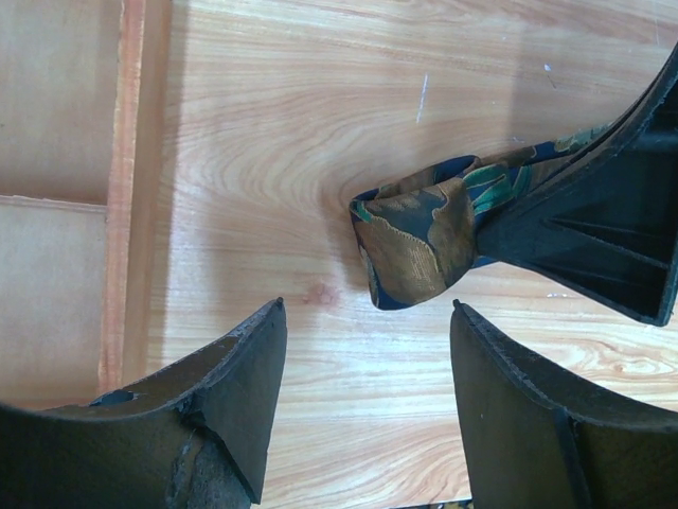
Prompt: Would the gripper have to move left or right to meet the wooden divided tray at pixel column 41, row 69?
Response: Left

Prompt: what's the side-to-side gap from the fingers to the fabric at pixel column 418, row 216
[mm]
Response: Right by 19 millimetres

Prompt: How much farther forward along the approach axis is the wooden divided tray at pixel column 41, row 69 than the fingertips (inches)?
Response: 3.3 inches

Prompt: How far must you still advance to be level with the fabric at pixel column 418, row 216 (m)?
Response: 0.046 metres

